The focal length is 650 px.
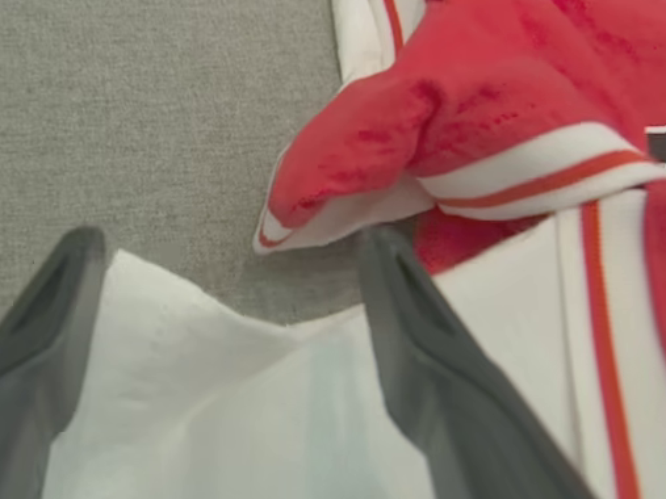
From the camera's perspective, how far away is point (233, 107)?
20.4cm

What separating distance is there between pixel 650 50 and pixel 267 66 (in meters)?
0.125

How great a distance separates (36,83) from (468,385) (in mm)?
164

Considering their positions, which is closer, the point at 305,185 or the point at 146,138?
the point at 305,185

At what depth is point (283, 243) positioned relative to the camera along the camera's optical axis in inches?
6.28

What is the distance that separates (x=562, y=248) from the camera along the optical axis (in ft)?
0.473

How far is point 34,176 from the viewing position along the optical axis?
0.167 meters

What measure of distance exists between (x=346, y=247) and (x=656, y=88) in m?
0.115

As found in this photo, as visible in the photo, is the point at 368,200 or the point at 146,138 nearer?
the point at 368,200

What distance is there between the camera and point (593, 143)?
0.147 m

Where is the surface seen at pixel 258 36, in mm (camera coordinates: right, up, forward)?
(-26, 77, 227)

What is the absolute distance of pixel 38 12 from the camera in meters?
0.204

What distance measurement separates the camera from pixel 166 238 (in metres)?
0.170

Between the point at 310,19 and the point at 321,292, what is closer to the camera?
the point at 321,292

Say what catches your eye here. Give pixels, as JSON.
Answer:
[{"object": "white cloth", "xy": [216, 494]}]

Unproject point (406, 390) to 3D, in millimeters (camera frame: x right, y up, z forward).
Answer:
(9, -18, 88)

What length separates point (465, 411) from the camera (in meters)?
0.080

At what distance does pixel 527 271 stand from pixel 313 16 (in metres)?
0.144
